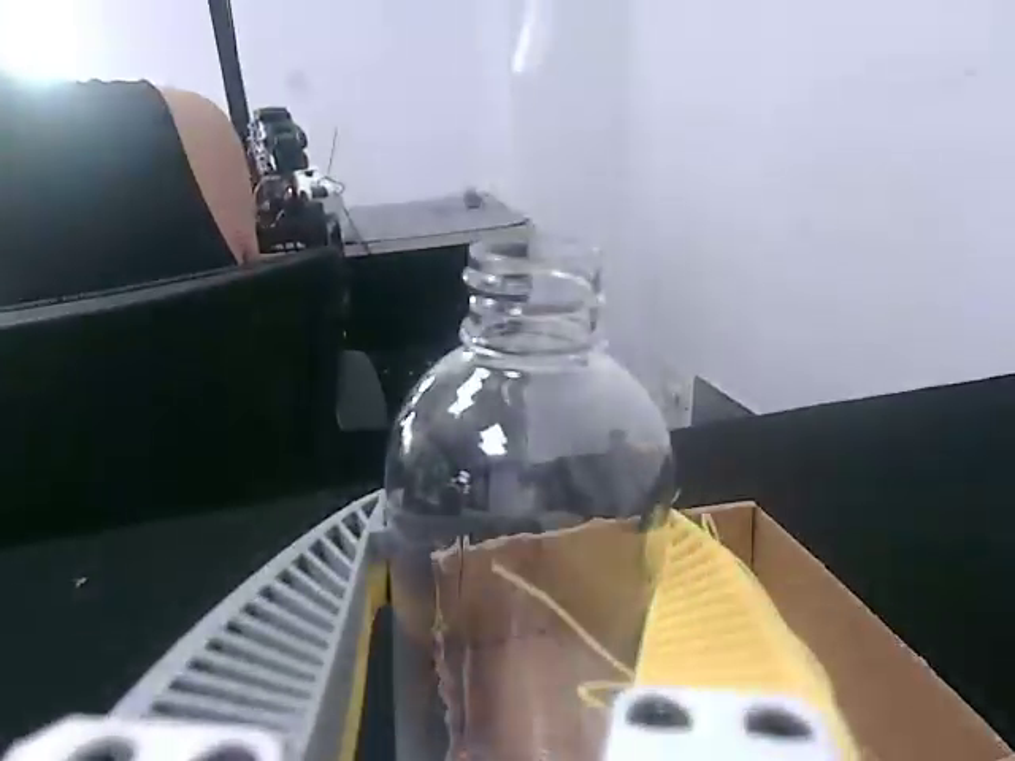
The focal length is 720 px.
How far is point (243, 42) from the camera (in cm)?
195.9
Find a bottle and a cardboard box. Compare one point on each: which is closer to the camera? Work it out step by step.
Bottle: at (527, 435), depth ≈ 9.7 cm
Cardboard box: at (904, 714), depth ≈ 24.6 cm
Depths: 9.7 < 24.6
Closer: bottle
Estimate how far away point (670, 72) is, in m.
1.42
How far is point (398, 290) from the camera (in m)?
2.00
